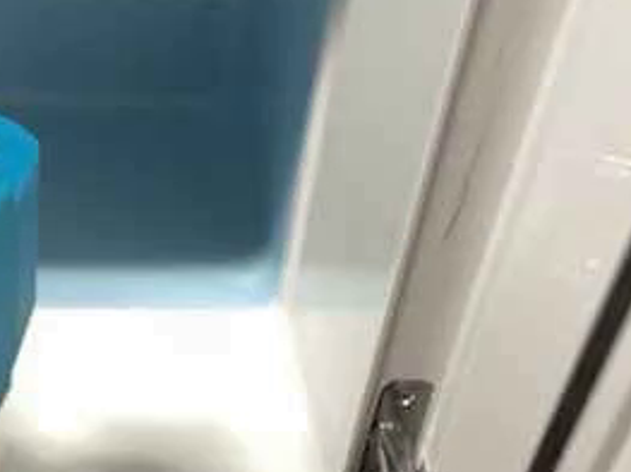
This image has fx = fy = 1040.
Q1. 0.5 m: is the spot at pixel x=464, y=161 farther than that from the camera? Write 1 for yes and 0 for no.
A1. 0

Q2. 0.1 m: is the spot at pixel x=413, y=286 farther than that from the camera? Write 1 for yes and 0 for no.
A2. 1

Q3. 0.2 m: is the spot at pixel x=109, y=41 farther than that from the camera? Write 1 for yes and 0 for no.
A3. 1

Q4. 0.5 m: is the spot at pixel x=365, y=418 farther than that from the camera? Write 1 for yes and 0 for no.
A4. 0

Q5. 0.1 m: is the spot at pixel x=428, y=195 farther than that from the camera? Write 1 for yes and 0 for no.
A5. 1

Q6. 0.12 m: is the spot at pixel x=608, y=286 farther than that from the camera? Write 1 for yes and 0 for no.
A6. 1

